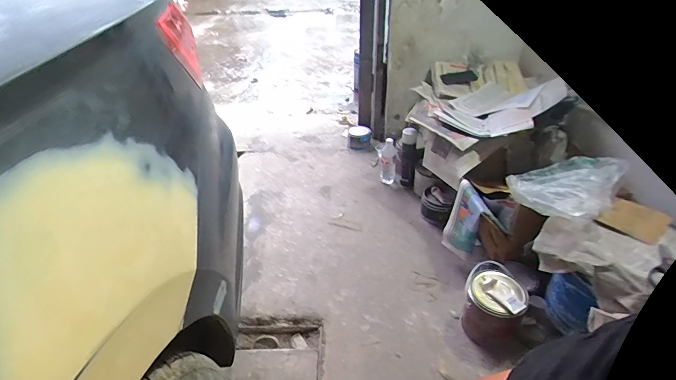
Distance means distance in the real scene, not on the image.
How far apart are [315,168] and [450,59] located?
81.9 cm

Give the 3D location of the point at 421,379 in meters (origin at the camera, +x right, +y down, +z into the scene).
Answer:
(0.224, 0.512, 0.954)

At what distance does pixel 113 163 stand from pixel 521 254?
3.834 feet

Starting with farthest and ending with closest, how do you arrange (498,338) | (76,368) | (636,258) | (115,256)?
(498,338)
(636,258)
(115,256)
(76,368)

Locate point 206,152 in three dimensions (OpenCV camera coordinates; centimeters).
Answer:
(-24.4, -7.0, 65.6)

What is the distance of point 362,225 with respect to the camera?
1.446 metres

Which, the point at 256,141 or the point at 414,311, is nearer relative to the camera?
the point at 414,311

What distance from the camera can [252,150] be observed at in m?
2.020

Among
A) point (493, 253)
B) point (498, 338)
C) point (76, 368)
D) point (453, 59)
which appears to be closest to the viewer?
point (76, 368)

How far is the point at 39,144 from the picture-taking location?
30.2cm

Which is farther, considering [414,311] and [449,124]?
[449,124]

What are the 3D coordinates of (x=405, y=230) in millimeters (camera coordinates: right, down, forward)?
(275, 164, 1430)

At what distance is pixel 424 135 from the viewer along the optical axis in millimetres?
1444

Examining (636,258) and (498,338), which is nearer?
(636,258)

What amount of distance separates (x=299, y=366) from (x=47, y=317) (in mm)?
836

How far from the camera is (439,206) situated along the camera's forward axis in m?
1.414

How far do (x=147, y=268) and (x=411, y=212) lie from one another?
125.1 cm

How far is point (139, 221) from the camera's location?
39.0 centimetres

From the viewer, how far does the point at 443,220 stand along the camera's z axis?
1.428m

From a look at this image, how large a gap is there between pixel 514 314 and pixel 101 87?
1.007 m

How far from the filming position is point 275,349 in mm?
1021

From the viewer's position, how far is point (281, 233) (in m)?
1.430

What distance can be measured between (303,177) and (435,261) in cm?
77.3
